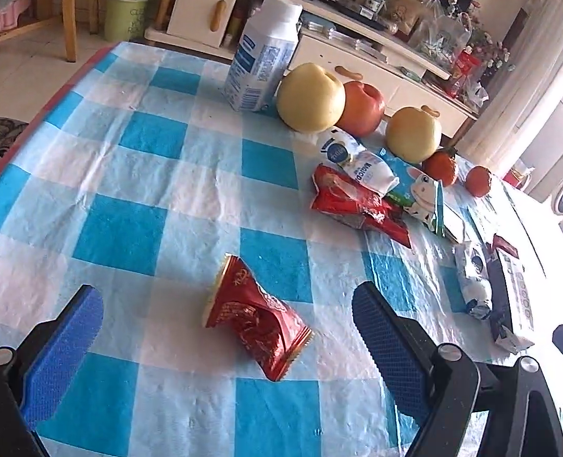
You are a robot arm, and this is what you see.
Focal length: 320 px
Looking through the camera, the spot at (426, 411) is about 6.5 cm away.
Between the spot at (155, 292) and the spot at (218, 413), the one closer to the camera is the spot at (218, 413).
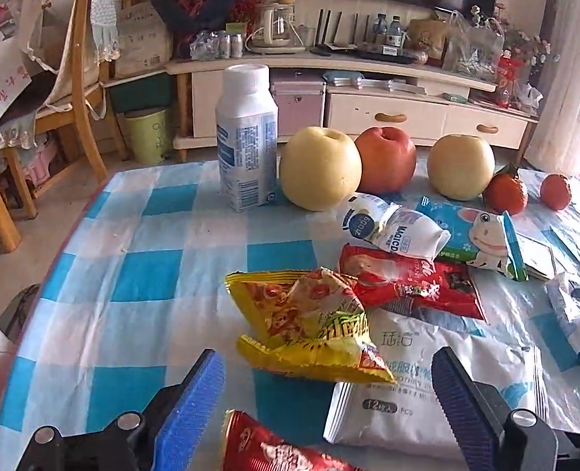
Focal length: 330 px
Looking through the camera, the spot at (330, 196) is about 29.4 cm away.
Between the spot at (436, 84) and the spot at (446, 183), the one closer to the camera is the spot at (446, 183).
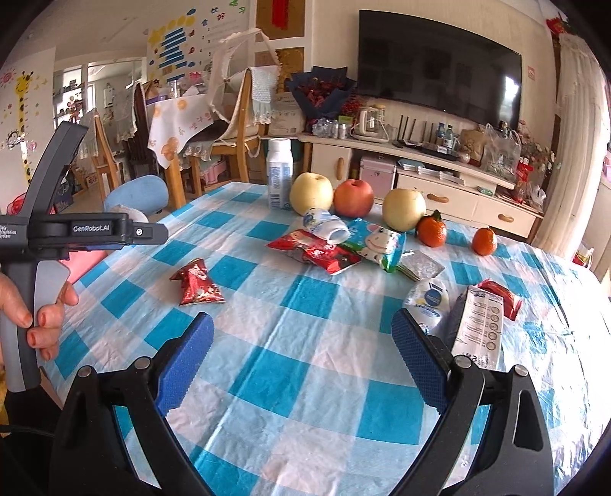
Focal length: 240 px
Looking through the camera, the spot at (182, 84) is about 112.5 cm away.
Between the spot at (214, 144) and the spot at (382, 322), the one closer to the camera is the spot at (382, 322).
